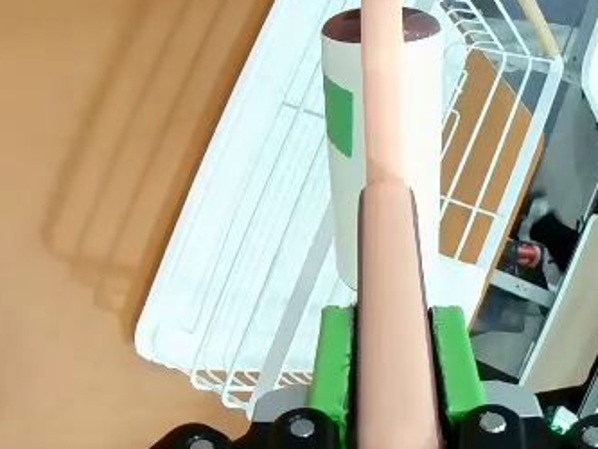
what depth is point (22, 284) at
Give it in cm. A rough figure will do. 42 centimetres
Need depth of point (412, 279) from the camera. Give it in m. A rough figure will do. 0.15 metres
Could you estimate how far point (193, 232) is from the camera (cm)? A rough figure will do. 52 centimetres
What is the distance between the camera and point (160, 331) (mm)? 522 millimetres
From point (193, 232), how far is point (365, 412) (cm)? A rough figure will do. 41 centimetres
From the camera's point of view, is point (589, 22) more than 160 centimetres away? no
